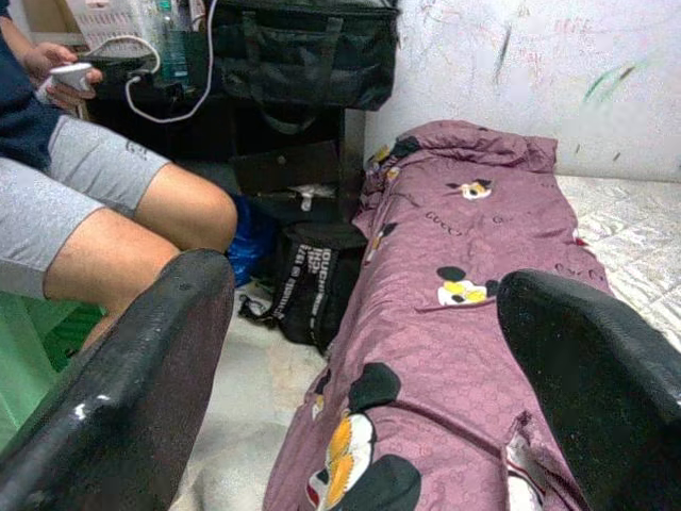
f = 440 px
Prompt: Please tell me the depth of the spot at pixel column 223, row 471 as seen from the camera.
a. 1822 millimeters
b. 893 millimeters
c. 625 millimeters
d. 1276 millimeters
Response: b.

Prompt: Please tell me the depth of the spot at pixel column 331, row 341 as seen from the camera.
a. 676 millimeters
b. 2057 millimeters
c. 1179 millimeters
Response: c.

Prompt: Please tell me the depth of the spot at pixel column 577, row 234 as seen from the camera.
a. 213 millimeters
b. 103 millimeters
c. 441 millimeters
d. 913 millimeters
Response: d.

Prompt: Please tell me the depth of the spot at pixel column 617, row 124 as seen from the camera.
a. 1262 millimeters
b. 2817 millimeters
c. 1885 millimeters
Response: a.

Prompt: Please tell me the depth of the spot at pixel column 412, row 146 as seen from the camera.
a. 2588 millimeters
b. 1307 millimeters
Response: b.

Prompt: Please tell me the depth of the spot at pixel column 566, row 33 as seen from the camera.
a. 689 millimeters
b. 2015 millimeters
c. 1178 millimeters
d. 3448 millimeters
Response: c.

